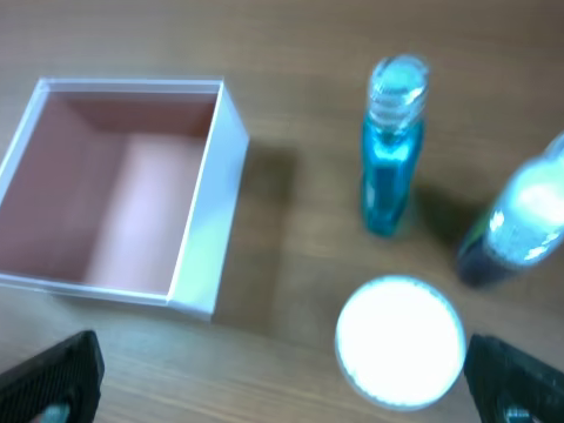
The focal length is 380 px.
Estimate how much forward motion is left before the fingertips draw even with the bottle at [397, 87].

5.8 inches.

how much to nudge the hand left or right for the bottle at [397, 87]

2.2 inches to the right.

